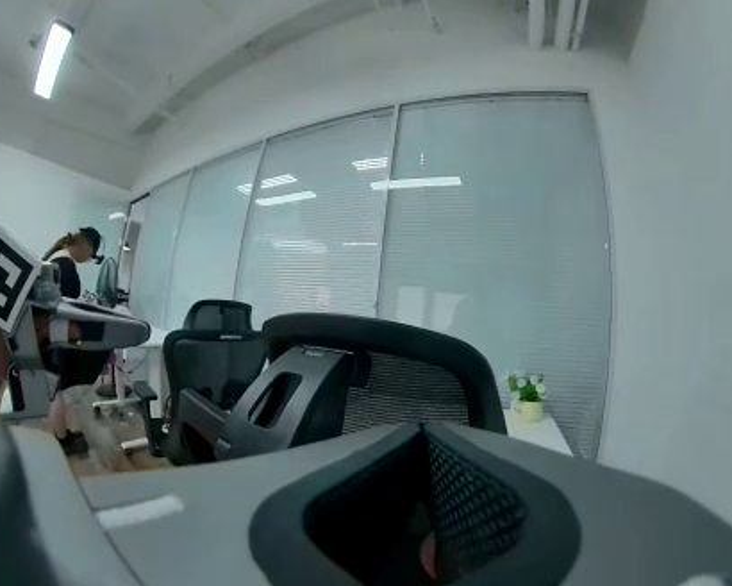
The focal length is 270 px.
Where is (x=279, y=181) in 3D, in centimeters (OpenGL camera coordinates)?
(-59.7, 73.7, -176.0)

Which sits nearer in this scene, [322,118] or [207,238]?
[322,118]

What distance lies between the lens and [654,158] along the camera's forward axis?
2.329ft

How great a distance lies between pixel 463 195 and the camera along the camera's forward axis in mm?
1165

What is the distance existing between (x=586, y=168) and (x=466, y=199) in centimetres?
58.5

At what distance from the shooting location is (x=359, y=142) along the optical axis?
1.49 m

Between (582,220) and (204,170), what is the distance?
2.91m

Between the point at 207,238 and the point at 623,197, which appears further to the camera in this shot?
the point at 207,238

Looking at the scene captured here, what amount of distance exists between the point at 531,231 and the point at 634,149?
677 mm

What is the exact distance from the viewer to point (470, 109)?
1.19 m

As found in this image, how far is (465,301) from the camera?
3.652ft

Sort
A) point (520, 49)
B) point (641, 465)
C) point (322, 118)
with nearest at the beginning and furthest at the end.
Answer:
point (641, 465)
point (520, 49)
point (322, 118)

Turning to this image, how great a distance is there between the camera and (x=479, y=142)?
1153 millimetres

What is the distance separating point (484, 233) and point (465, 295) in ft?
0.97

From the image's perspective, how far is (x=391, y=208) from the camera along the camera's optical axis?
1.33 meters

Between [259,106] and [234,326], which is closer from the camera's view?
[234,326]

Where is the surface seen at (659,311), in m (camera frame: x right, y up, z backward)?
(1.141, -0.078, -0.680)

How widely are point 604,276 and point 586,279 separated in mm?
81

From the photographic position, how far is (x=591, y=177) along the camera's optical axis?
880 mm

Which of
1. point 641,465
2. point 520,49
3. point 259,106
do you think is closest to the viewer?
point 641,465

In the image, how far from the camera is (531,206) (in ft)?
3.31

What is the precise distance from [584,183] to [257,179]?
2.02 m

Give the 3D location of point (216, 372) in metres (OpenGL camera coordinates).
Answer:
(-0.663, -0.341, -1.141)
